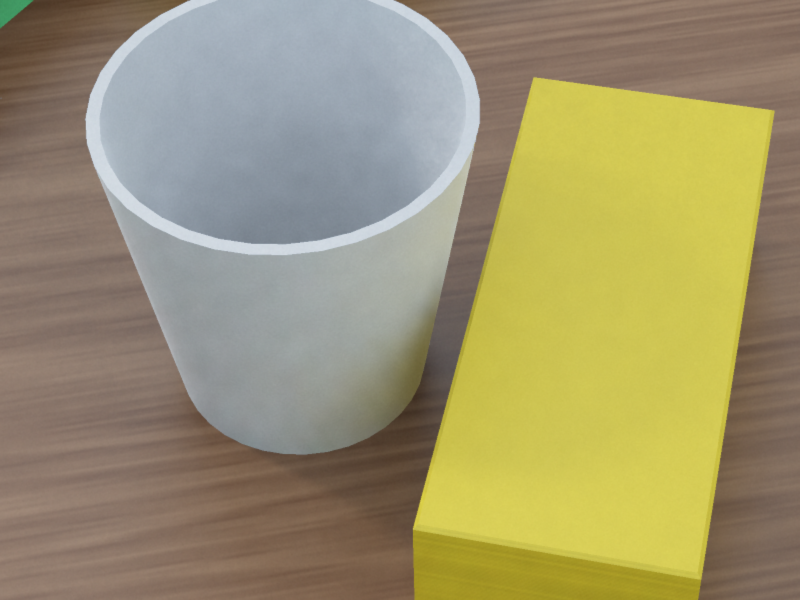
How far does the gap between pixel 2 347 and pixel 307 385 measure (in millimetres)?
95

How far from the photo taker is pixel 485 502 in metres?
0.448

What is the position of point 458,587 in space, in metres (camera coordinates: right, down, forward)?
(0.013, 0.062, 0.458)

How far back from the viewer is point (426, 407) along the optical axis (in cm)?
52.4

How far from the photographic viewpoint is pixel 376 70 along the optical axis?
1.655 ft

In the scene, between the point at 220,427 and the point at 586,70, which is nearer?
the point at 220,427

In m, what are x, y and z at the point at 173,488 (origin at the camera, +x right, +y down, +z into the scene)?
(-0.054, 0.045, 0.509)

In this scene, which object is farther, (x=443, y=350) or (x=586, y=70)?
(x=586, y=70)

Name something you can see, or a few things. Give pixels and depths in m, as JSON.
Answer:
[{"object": "cup", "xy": [289, 169], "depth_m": 0.530}]

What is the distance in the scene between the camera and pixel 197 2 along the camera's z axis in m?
0.494

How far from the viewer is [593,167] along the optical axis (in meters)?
0.513

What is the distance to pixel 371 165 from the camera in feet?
1.715

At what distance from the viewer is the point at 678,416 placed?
46.3cm

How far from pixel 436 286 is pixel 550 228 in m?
0.032

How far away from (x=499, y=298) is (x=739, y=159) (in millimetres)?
74

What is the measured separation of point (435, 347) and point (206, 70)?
0.092 meters

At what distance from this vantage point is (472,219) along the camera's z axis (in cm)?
56.5

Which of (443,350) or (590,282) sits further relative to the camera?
(443,350)
